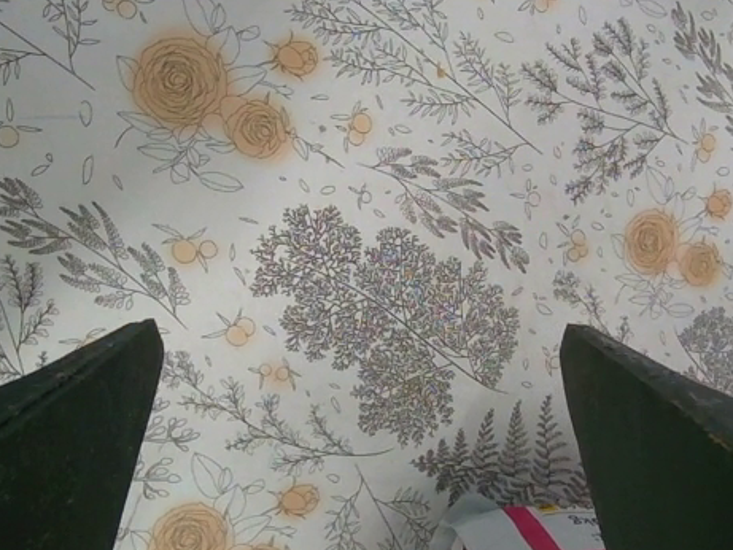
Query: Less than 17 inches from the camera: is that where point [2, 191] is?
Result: yes
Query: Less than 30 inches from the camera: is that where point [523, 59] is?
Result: yes
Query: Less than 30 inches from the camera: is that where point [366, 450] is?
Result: yes
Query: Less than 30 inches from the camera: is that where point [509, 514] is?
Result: yes
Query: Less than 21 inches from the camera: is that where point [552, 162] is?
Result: yes
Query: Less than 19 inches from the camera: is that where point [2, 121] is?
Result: yes
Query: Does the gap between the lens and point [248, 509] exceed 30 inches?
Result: no
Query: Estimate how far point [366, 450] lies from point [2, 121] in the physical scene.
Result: ~9 inches
